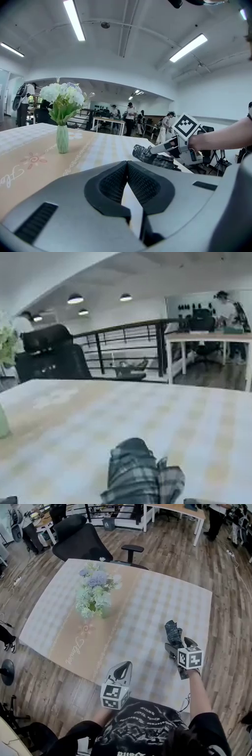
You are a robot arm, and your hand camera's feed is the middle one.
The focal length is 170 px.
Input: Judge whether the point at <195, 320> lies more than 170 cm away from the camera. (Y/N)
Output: Y
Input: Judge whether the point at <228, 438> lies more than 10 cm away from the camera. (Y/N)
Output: Y
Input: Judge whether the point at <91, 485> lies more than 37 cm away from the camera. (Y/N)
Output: N
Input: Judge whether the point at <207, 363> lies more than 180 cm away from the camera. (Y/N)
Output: Y
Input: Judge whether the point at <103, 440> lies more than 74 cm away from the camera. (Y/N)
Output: N
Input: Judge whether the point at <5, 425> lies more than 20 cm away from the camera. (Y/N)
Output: Y
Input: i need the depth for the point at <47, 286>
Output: About 376.4 cm
